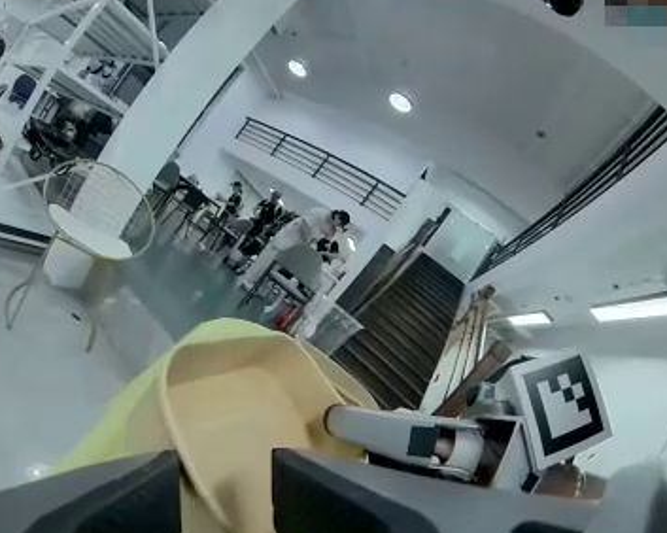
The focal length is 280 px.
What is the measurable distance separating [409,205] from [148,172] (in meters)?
2.495

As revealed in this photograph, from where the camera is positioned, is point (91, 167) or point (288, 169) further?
point (288, 169)

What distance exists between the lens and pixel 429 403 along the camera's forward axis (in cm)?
283.2

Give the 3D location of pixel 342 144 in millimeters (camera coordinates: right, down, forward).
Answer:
(347, -3077, 7411)

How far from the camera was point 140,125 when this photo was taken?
1.175m

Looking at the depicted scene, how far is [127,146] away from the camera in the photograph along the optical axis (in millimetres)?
1161

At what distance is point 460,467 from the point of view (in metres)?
0.166

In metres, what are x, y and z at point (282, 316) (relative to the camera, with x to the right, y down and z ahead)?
(-0.512, 0.516, 2.929)

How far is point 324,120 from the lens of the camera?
7547mm

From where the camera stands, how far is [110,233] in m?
1.245

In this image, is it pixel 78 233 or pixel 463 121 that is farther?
pixel 463 121

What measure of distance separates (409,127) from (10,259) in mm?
7789

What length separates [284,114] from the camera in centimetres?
765.1

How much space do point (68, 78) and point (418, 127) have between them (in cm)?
718.2

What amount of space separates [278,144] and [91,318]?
7.280 metres

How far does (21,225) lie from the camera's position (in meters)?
0.950

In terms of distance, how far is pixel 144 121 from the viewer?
118.1 cm

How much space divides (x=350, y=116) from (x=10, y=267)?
7.975m

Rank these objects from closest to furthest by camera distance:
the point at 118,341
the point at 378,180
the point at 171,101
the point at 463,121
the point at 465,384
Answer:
the point at 118,341 < the point at 171,101 < the point at 465,384 < the point at 463,121 < the point at 378,180

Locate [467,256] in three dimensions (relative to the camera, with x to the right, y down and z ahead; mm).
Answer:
(2986, -276, 6653)

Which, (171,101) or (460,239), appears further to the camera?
(460,239)

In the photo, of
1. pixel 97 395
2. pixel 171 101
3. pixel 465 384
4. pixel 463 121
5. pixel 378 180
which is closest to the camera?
pixel 97 395

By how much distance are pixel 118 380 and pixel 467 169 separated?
7884 mm
